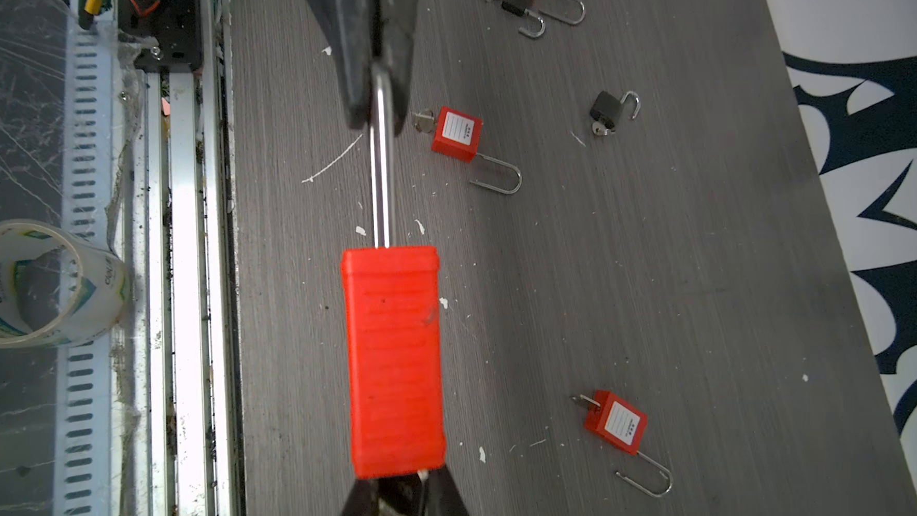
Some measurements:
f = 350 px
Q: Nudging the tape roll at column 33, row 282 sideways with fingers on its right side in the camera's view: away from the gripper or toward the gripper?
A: away from the gripper
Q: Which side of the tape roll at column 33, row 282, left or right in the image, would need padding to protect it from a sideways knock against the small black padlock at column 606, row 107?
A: right
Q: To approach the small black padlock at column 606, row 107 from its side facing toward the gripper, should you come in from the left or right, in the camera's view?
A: left
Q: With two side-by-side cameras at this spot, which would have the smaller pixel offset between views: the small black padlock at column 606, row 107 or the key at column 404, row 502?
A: the small black padlock
